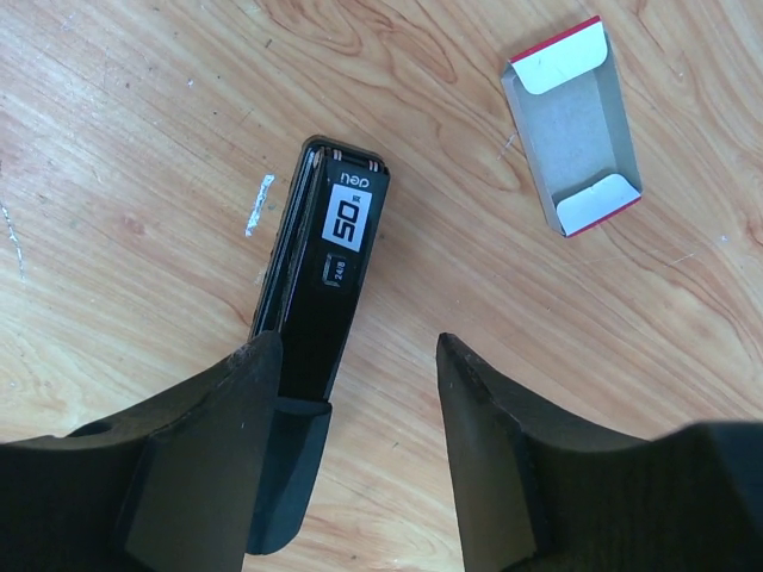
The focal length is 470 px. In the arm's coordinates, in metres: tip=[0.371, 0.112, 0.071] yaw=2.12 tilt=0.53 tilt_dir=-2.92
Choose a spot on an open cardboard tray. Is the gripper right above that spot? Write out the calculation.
Open cardboard tray: at (572, 124)
Spot straight below the gripper: (350, 318)
Error right in the picture ≈ 0.097 m
Error up in the picture ≈ 0.065 m
Picture right, in the arm's axes = (cos(yaw), sin(yaw)) = (cos(2.12), sin(2.12)) = (-0.522, 0.853)
Picture up, in the arm's axes = (-sin(yaw), cos(yaw)) = (-0.853, -0.522)
Move = error right · picture right + error up · picture up = 0.097 · (-0.522, 0.853) + 0.065 · (-0.853, -0.522) = (-0.106, 0.049) m
Goal = tip + move = (0.371, 0.112) + (-0.106, 0.049) = (0.265, 0.161) m
Distance to move = √((-0.106)² + 0.049²) = 0.117 m
Lined up (within 0.02 m)? 0.117 ≥ 0.02, so no
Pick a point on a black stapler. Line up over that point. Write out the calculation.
Black stapler: at (339, 257)
Spot straight below the gripper: (350, 318)
Error right in the picture ≈ -0.003 m
Error up in the picture ≈ 0.022 m
Picture right, in the arm's axes = (cos(yaw), sin(yaw)) = (cos(2.12), sin(2.12)) = (-0.522, 0.853)
Picture up, in the arm's axes = (-sin(yaw), cos(yaw)) = (-0.853, -0.522)
Move = error right · picture right + error up · picture up = -0.003 · (-0.522, 0.853) + 0.022 · (-0.853, -0.522) = (-0.017, -0.014) m
Goal = tip + move = (0.371, 0.112) + (-0.017, -0.014) = (0.354, 0.098) m
Distance to move = √((-0.017)² + (-0.014)²) = 0.022 m
Lined up to begin with (within 0.02 m)? 0.022 ≥ 0.02, so no
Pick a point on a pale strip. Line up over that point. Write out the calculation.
Pale strip: at (258, 204)
Spot straight below the gripper: (350, 318)
Error right in the picture ≈ -0.031 m
Error up in the picture ≈ 0.035 m
Picture right, in the arm's axes = (cos(yaw), sin(yaw)) = (cos(2.12), sin(2.12)) = (-0.522, 0.853)
Picture up, in the arm's axes = (-sin(yaw), cos(yaw)) = (-0.853, -0.522)
Move = error right · picture right + error up · picture up = -0.031 · (-0.522, 0.853) + 0.035 · (-0.853, -0.522) = (-0.014, -0.045) m
Goal = tip + move = (0.371, 0.112) + (-0.014, -0.045) = (0.357, 0.067) m
Distance to move = √((-0.014)² + (-0.045)²) = 0.047 m
Lined up to begin with (within 0.02 m)? 0.047 ≥ 0.02, so no
